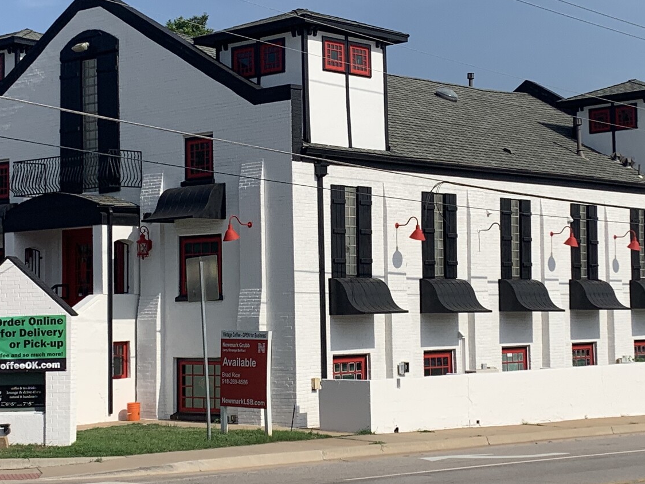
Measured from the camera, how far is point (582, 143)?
42.8m

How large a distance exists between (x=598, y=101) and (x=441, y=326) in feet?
46.2

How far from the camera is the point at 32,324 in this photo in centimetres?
2449

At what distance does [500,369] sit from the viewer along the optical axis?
115 ft

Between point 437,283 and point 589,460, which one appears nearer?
point 589,460

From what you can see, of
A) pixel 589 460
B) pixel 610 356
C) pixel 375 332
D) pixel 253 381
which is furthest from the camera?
pixel 610 356

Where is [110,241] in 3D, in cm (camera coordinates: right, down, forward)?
(-554, -2, 3178)

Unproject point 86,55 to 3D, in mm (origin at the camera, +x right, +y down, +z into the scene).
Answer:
(-6660, -5262, 34096)

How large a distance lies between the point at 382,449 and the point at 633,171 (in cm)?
2022

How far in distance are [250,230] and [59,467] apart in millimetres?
10273

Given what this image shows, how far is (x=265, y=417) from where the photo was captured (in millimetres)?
26078

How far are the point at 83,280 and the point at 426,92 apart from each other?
43.0 ft

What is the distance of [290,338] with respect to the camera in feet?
97.3

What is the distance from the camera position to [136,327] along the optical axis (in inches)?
1275

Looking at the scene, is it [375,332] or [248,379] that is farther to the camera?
[375,332]

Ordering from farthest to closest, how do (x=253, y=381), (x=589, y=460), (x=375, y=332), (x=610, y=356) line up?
(x=610, y=356) → (x=375, y=332) → (x=253, y=381) → (x=589, y=460)

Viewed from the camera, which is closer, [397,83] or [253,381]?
[253,381]

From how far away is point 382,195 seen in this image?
105ft

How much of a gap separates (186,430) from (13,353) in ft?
16.6

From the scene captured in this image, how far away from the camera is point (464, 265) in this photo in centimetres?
3406

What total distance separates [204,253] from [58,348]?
25.8ft

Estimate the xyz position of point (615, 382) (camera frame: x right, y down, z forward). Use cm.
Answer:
(796, 381, 3308)

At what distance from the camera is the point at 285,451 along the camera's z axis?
2330 cm
